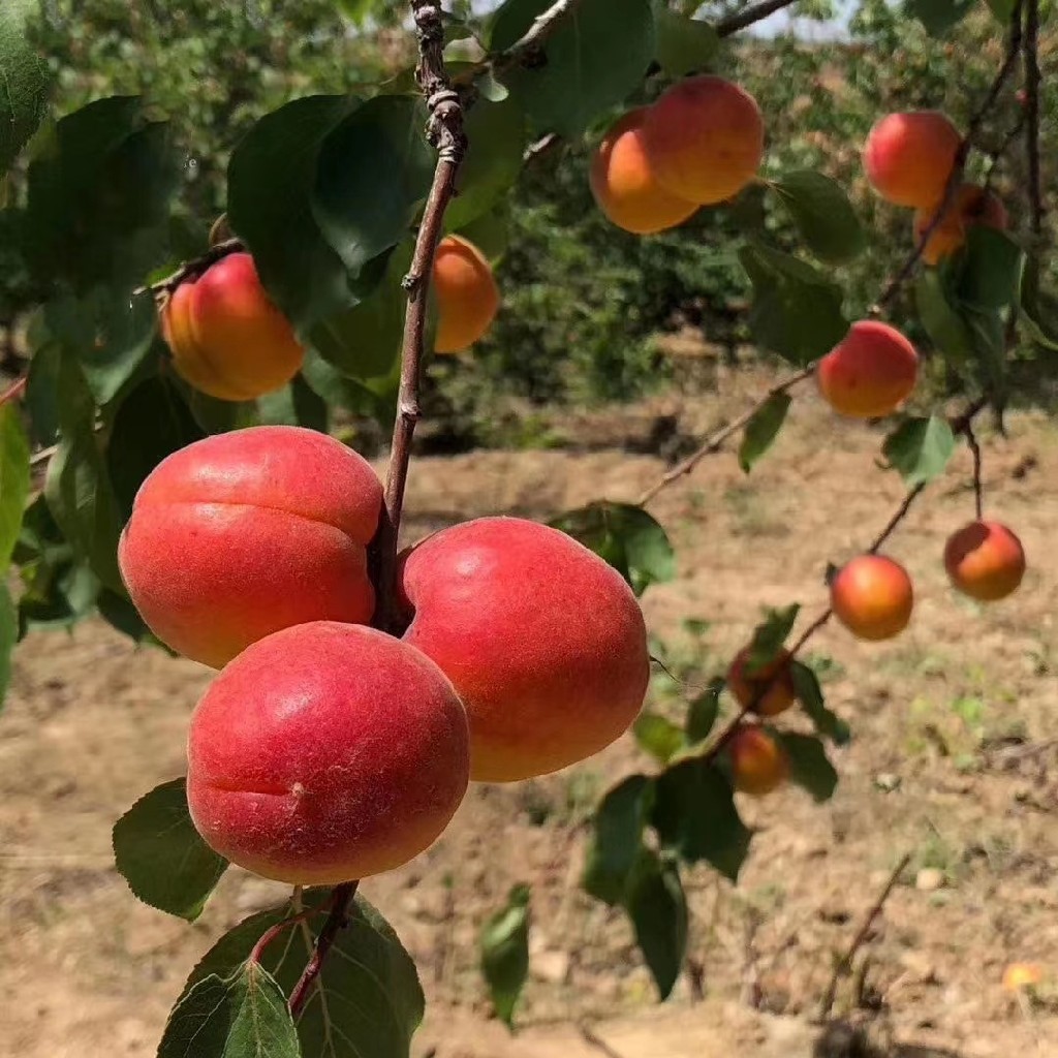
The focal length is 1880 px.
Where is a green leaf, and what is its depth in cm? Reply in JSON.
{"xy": [289, 208], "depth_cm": 48.4}
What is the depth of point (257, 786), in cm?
33.5
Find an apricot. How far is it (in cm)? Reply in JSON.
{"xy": [327, 754], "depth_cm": 33.2}
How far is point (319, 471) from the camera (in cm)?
36.7
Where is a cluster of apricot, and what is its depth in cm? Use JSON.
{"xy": [355, 689], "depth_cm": 33.4}
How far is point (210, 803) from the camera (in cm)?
34.2
